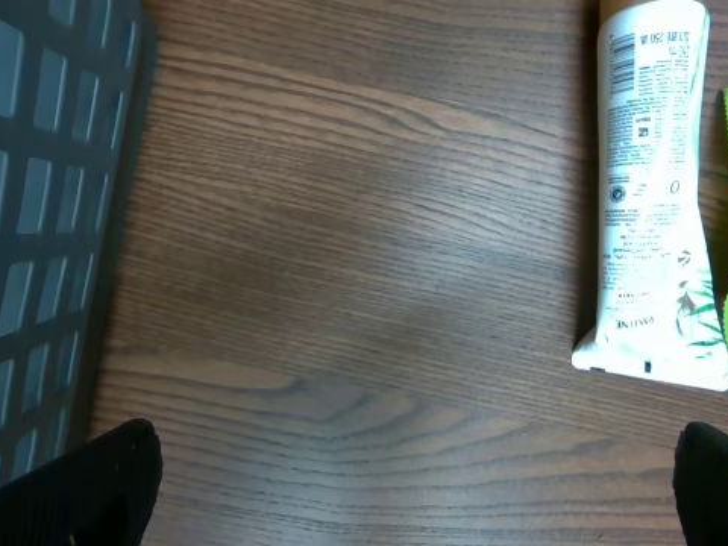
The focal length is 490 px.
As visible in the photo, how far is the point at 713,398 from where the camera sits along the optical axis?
26.3 centimetres

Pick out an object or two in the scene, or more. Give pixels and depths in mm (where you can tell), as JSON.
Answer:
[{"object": "grey mesh basket", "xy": [15, 228]}, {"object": "white tube", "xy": [652, 182], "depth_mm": 217}]

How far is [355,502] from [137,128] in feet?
0.78

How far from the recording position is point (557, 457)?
10.76 inches

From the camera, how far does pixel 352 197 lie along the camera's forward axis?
0.892 ft

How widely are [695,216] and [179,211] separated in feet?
0.87

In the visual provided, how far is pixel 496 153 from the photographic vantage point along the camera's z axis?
26.4cm

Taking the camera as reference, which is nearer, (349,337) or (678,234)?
(678,234)

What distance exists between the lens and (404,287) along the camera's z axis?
0.896 ft

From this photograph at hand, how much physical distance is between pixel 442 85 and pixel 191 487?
266mm

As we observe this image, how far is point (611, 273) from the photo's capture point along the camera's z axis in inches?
9.03

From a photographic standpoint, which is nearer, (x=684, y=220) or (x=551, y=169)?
(x=684, y=220)

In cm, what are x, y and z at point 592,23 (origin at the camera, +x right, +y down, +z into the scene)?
(12.3, -13.5, 25.4)

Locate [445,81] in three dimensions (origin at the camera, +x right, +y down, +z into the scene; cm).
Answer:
(4.4, -10.4, 26.3)

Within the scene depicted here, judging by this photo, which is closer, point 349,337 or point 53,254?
point 53,254

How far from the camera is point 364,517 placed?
285mm

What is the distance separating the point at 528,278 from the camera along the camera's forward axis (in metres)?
0.27

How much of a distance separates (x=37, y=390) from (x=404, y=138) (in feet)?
0.68
